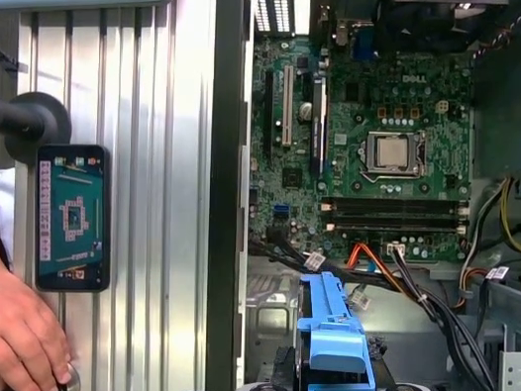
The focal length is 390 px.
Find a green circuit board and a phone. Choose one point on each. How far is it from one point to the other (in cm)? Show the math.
Green circuit board: pixel (411, 97), depth: about 43.4 cm
Phone: pixel (72, 171), depth: about 43.5 cm
Difference in the image plane: about 38.7 cm
Depth difference = 43.5 - 43.4 = 0.1 cm
Distance = sqrt(difference in the image plane^2 + depth difference^2) = sqrt(38.7^2 + 0.1^2) = 38.7 cm
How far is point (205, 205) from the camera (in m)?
0.445
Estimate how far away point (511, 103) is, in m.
0.364
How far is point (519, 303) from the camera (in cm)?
32.6
